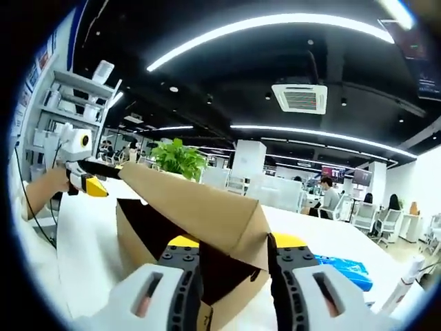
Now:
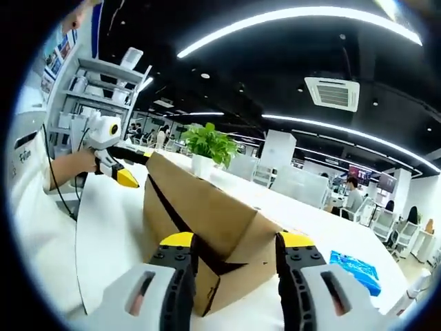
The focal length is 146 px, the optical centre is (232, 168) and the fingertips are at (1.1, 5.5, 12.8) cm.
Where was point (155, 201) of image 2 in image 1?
[127, 227]
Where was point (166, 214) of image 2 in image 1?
[138, 241]
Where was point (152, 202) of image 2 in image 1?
[125, 229]
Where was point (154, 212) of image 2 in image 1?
[127, 240]
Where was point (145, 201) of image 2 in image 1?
[118, 228]
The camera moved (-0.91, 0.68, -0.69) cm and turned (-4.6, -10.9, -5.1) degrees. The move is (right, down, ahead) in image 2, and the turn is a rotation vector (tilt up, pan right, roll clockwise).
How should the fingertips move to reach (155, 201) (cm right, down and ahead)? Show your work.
In image 1: (127, 227)
Lens distortion: too large to triangulate
Depth ≈ 21.9 cm
Right of the camera ≈ -13.2 cm
Down from the camera ≈ 5.6 cm
From the fingertips = (right, down, depth) − fingertips = (-13.2, 5.6, 21.9) − (1.1, 5.5, 12.8) = (-14.3, 0.1, 9.1) cm
Is that point where the fingertips would close? no
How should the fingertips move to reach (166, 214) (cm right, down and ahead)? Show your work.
In image 1: (138, 241)
Lens distortion: too large to triangulate
Depth ≈ 17.4 cm
Right of the camera ≈ -8.9 cm
Down from the camera ≈ 6.3 cm
From the fingertips = (right, down, depth) − fingertips = (-8.9, 6.3, 17.4) − (1.1, 5.5, 12.8) = (-10.0, 0.8, 4.6) cm
Is that point where the fingertips would close? no
